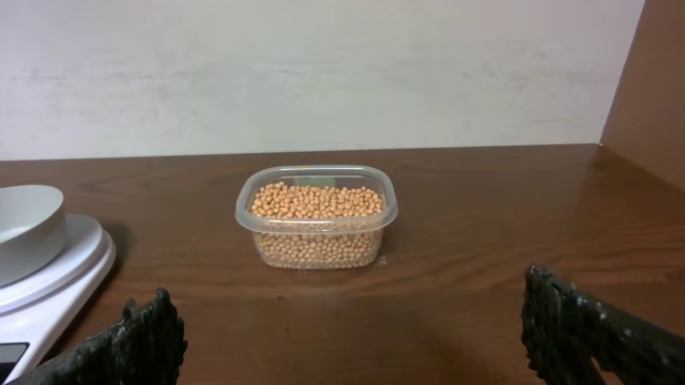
camera to the bowl @ (x=32, y=202) distance pls
Roughly is fine.
357 mm
camera to the scale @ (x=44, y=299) distance pls
Roughly is fine.
299 mm
In this picture, the scale is left of the gripper or right?
left
